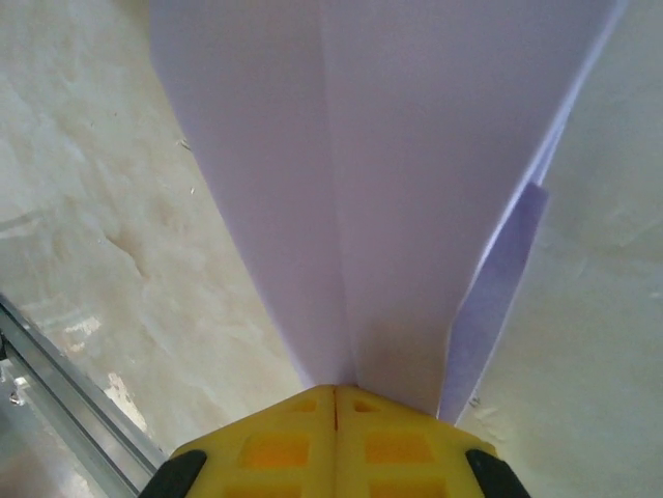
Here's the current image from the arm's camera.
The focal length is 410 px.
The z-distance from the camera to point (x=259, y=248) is 9.9 cm.
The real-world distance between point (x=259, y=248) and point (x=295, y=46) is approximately 4.5 cm.
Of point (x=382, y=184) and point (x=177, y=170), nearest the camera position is point (x=382, y=184).
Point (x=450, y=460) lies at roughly 6.1 cm from the camera.
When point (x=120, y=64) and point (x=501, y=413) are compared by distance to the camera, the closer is point (x=501, y=413).
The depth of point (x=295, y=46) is 7.8 cm.
